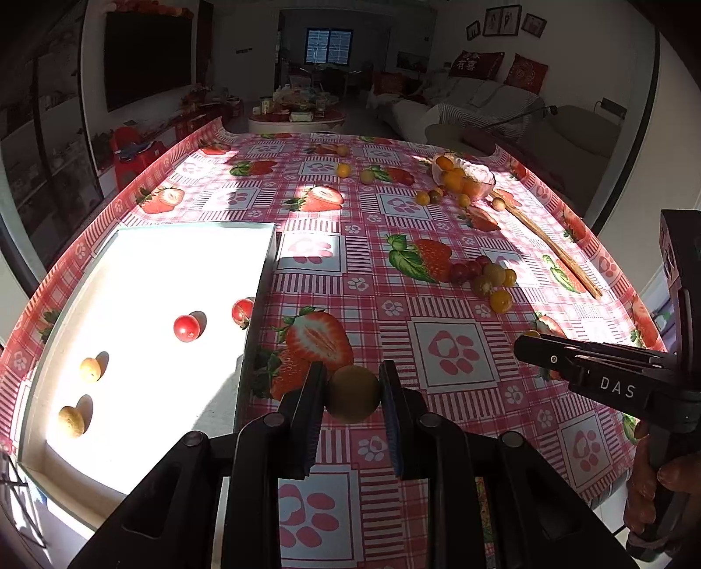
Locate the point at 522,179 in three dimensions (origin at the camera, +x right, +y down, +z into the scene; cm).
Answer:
(41.6, -29.6, 52.5)

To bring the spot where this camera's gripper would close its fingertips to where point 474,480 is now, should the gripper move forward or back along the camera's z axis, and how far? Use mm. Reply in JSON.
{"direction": "back", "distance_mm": 81}

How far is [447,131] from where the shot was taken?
122.4 cm

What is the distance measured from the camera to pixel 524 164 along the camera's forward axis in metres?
0.892

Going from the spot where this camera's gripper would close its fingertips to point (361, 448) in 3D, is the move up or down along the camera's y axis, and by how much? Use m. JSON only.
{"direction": "down", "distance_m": 0.063}

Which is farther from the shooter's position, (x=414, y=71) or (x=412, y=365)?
(x=414, y=71)

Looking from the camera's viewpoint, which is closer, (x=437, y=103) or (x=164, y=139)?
(x=164, y=139)

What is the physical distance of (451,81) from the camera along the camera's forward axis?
2.130m

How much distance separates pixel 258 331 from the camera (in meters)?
0.200

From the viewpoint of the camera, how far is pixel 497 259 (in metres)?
0.318

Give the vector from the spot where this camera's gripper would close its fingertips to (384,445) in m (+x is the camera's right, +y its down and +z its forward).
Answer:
(0.021, 0.063, 0.030)

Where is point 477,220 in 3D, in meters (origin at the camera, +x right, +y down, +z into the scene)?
(0.196, -0.125, 0.383)

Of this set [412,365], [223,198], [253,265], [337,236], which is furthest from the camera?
[223,198]

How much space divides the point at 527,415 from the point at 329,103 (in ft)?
7.712

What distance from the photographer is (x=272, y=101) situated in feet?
5.110

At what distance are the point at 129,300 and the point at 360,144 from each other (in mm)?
575

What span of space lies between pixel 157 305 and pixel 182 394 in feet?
0.319

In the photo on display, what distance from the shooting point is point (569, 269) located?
33.8 cm

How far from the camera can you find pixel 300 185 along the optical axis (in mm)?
387

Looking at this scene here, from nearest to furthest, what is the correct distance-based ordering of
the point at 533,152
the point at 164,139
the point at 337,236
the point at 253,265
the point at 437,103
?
the point at 253,265, the point at 337,236, the point at 533,152, the point at 164,139, the point at 437,103

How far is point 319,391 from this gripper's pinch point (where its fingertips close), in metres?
0.038

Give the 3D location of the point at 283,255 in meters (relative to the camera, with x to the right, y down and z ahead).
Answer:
(-0.073, -0.046, 0.273)

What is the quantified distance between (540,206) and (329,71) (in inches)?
216.00

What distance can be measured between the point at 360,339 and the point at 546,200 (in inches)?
21.42

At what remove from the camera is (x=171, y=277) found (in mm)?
227

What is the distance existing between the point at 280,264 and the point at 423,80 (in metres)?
4.059

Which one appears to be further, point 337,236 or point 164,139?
point 164,139
